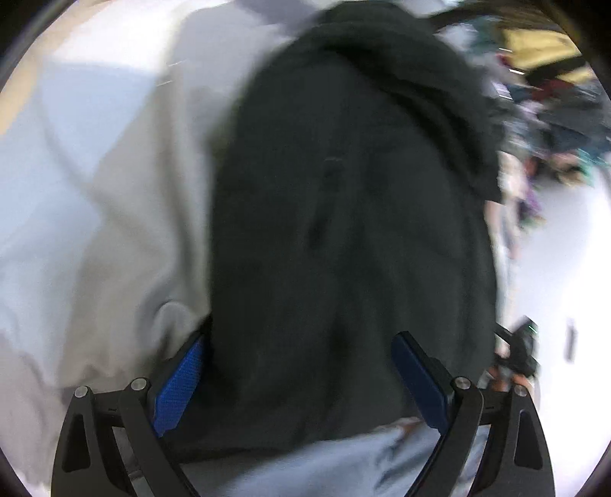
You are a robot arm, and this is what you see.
Query: Depth to point <145, 248>, please.
Options: 10.8 centimeters | 20.1 centimeters
Result: 10.8 centimeters
Query: Depth to point <351, 238>, please.
Options: 15.8 centimeters | 7.7 centimeters
Result: 15.8 centimeters
Query: Depth to point <368, 169>, please.
Options: 88.1 centimeters | 18.4 centimeters | 31.0 centimeters | 52.3 centimeters
Result: 18.4 centimeters
Query: Depth to point <280, 264>, please.
Options: 17.1 centimeters | 12.0 centimeters
Result: 12.0 centimeters
Query: Depth to point <101, 242>, please.
Options: 10.0 centimeters | 19.2 centimeters
Result: 10.0 centimeters
Query: Depth to point <144, 204>, please.
Options: 11.0 centimeters | 6.0 centimeters
Result: 11.0 centimeters
Query: For this image, determine the depth of point <333, 224>.
Options: 15.0 centimeters | 7.6 centimeters
Result: 15.0 centimeters
Query: Can you estimate how far point <351, 238> is from point <333, 224>? (in cm)
Result: 1.8 centimeters
